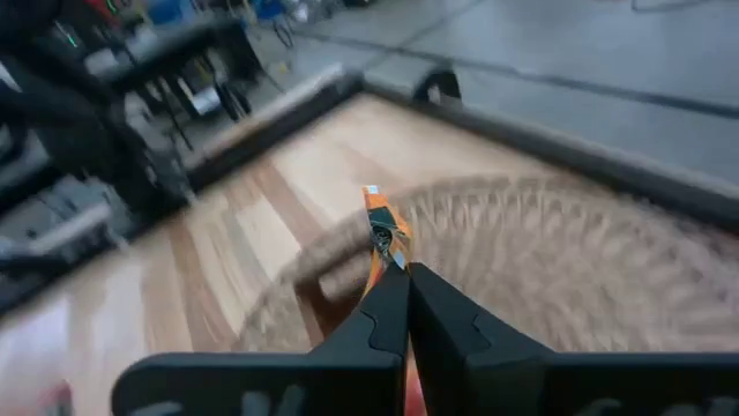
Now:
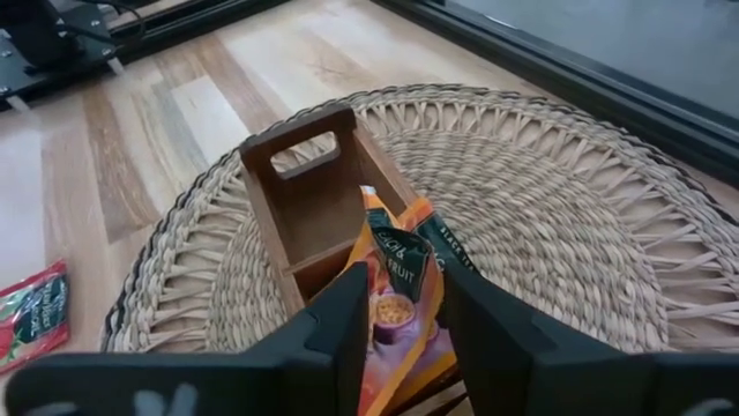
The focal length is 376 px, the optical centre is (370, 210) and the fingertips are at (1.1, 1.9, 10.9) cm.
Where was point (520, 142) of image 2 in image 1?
[546, 228]
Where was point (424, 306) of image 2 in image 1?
out of view
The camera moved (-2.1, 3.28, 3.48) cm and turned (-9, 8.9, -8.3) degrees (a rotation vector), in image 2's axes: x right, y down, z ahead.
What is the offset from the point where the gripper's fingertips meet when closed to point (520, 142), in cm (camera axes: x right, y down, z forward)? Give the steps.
In image 1: (546, 228)
Lens distortion: small
Corrected for the turn = (546, 228) rotated by (9, -8.9, 8.3) degrees = (479, 189)
Parallax in y = 189 − 142 = 47 px
Pixels from centre = 189 − 210 = -21 px
Depth = (focal length × move down − pixels from centre × move ahead) / parallax = (376 × 3.28 − (-21) × 3.48) / 47 = (1233.28 − (-73.08)) / 47 = 1306.36 / 47 = 27.8 cm
Right of the camera = (x − centre x) × depth / focal length = (520 − 370) × 27.8 / 376 = 11.1 cm
Down from the camera = (y − centre y) × depth / focal length = (142 − 210) × 27.8 / 376 = -5.0 cm
From the fingertips = (right, down, depth) − fingertips = (11.1, -5.0, 27.8) − (1.1, 1.9, 10.9) = (10.0, -6.9, 16.9) cm
Between the fingers? no
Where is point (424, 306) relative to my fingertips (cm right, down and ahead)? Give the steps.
In image 1: out of view, so can't triangulate
Depth ≈ 12.1 cm
Right of the camera = (x − centre x) × depth / focal length = (424 − 370) × 12.1 / 376 = 1.7 cm
Down from the camera = (y − centre y) × depth / focal length = (306 − 210) × 12.1 / 376 = 3.1 cm
From the fingertips = (right, down, depth) − fingertips = (1.7, 3.1, 12.1) − (1.1, 1.9, 10.9) = (0.6, 1.2, 1.2) cm
Between the fingers? maybe
